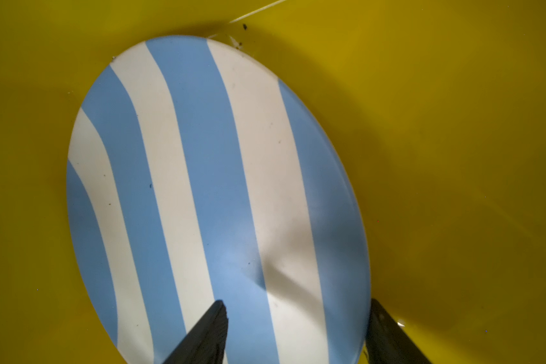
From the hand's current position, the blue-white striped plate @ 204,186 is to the left.
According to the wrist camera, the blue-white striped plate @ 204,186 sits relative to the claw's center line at 3.9 centimetres up.
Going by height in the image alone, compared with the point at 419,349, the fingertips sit higher.
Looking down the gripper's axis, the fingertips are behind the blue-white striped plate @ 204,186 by 3.7 centimetres.
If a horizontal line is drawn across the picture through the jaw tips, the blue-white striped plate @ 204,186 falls above it.
